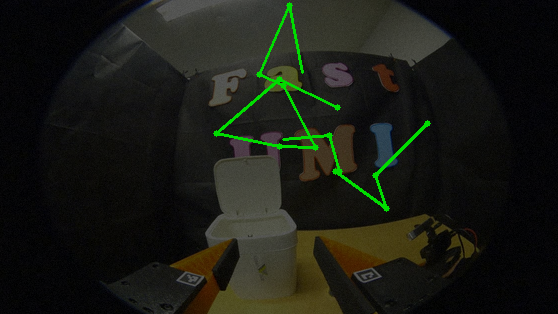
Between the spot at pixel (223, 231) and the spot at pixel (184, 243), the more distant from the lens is the spot at pixel (184, 243).
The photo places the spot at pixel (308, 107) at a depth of 826 millimetres.
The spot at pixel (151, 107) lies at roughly 633 millimetres from the camera.
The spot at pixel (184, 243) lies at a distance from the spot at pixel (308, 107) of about 1303 millimetres.
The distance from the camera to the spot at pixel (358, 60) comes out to 763 millimetres.
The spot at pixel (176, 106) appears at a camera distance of 878 millimetres.
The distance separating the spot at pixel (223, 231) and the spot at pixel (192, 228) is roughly 729 millimetres.
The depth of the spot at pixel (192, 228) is 867 millimetres.
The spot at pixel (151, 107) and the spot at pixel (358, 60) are 1323 millimetres apart.
